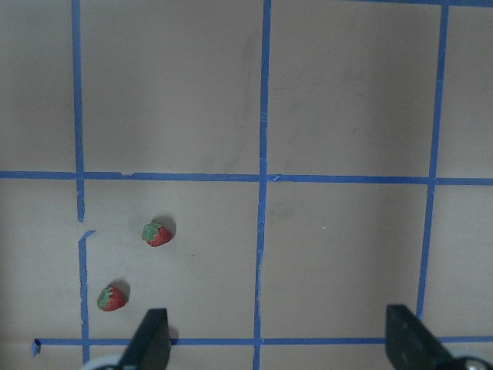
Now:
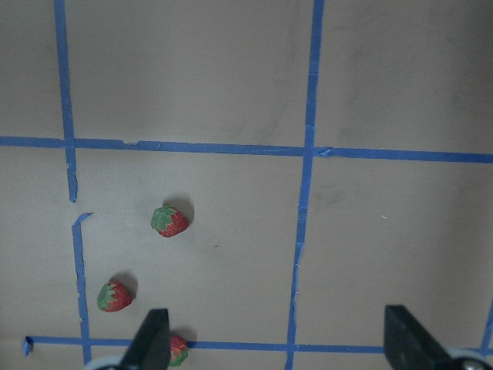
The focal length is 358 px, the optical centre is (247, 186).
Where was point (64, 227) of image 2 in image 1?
[72, 242]
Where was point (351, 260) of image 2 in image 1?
[302, 264]
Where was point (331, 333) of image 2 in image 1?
[290, 327]
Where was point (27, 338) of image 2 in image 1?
[36, 340]
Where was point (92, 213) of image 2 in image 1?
[95, 231]
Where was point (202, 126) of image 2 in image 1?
[182, 160]
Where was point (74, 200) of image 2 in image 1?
[81, 220]
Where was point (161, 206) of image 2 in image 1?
[150, 222]
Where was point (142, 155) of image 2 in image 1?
[135, 183]
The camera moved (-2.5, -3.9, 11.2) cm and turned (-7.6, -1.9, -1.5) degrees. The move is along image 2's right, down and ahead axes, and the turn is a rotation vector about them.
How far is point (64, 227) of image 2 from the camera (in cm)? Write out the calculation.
Match in image 1: (72, 242)
Lens distortion: small
Without the rotation = (72, 242) rotated by (7.6, 1.9, 1.5) degrees = (88, 189)
Disparity in y = 189 - 227 = -38 px
Pixels from centre = 189 - 186 = 3 px
Depth = (focal length * move down - pixels from centre * move ahead) / disparity = (358 * (-3.9) - 3 * 11.2) / (-38) = (-1396.2 - 33.6) / (-38) = -1429.8 / (-38) = 37.6 cm
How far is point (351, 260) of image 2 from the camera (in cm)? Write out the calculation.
Match in image 1: (302, 264)
Lens distortion: small
Without the rotation = (302, 264) rotated by (7.6, 1.9, 1.5) degrees = (312, 217)
Disparity in y = 217 - 260 = -43 px
Pixels from centre = 217 - 186 = 31 px
Depth = (focal length * move down - pixels from centre * move ahead) / disparity = (358 * (-3.9) - 31 * 11.2) / (-43) = (-1396.2 - 347.2) / (-43) = -1743.4 / (-43) = 40.5 cm
